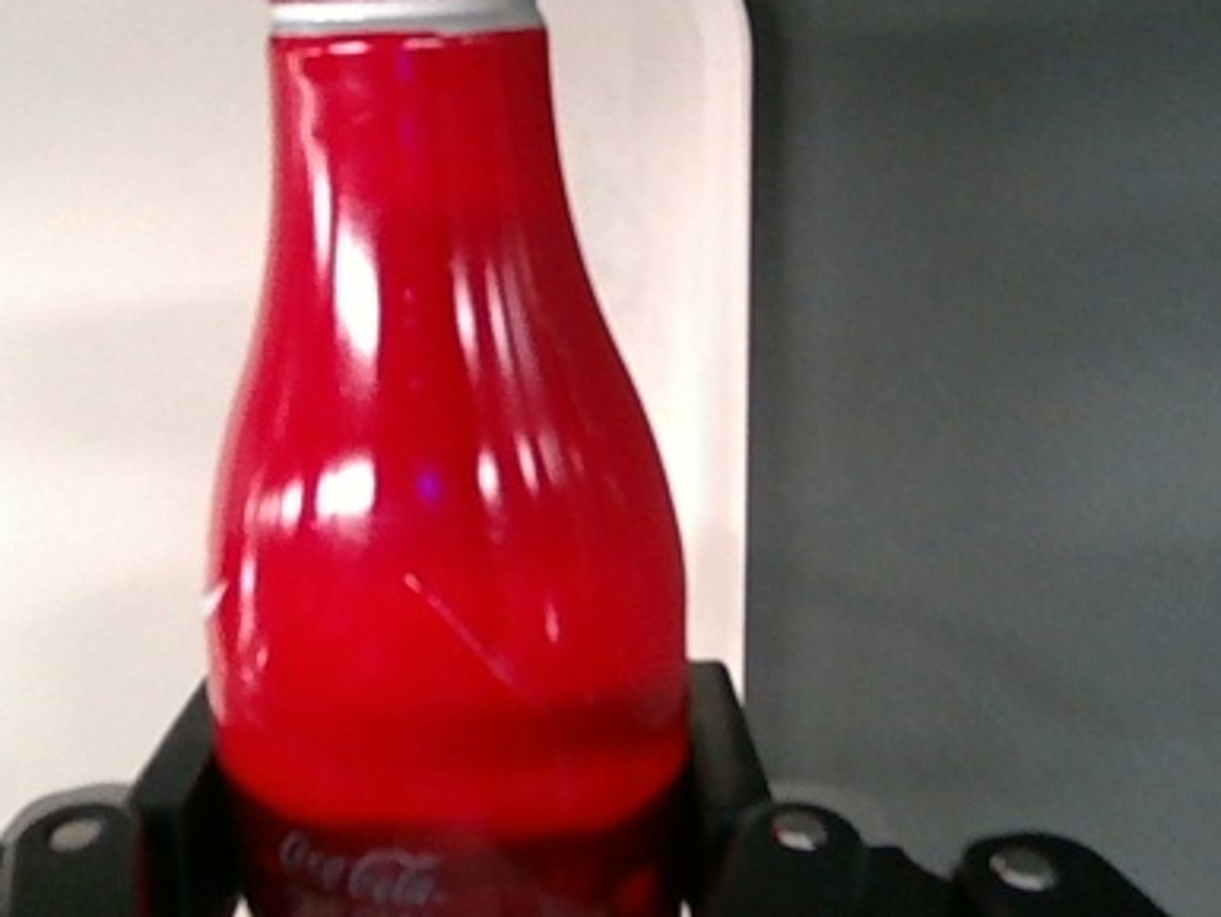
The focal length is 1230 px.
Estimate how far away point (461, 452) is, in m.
0.111
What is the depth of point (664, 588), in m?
0.121
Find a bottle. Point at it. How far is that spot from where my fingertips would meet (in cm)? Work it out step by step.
Where the fingertips would meet: pixel (454, 720), depth ≈ 15.5 cm
Bottle: pixel (442, 569), depth ≈ 11.0 cm
Forward = object depth - fingertip depth = 11.0 - 15.5 = -4.5 cm
Right of the fingertips ≈ 0.2 cm
Down from the fingertips ≈ -2.9 cm
Straight-line distance = sqrt(forward^2 + right^2 + down^2) = sqrt((-4.5)^2 + 0.2^2 + (-2.9)^2) = 5.4 cm
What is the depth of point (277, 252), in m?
0.118
